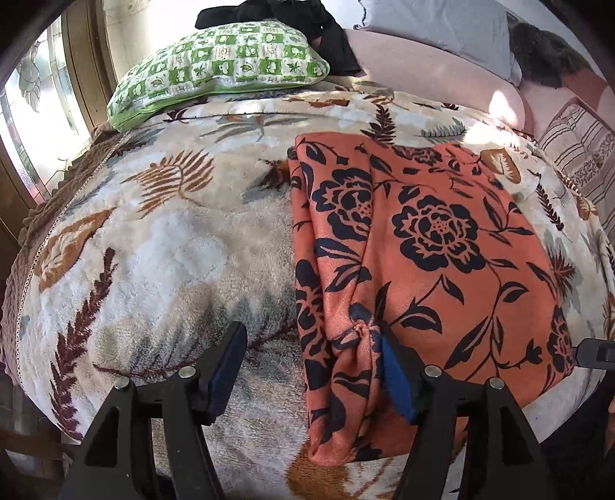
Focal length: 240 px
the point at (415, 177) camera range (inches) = 7.2
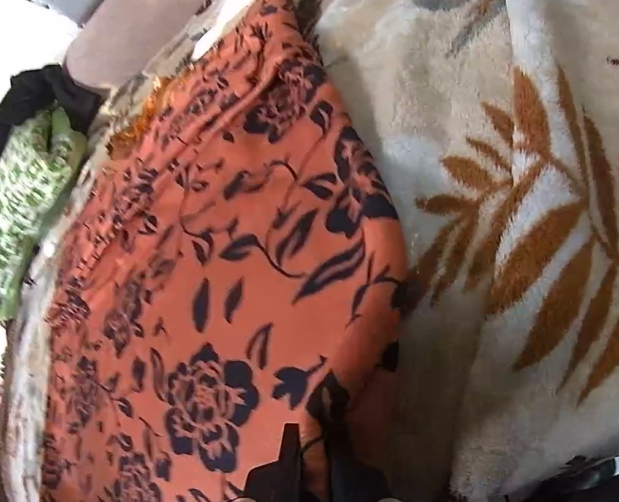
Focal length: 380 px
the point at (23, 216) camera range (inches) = 24.8
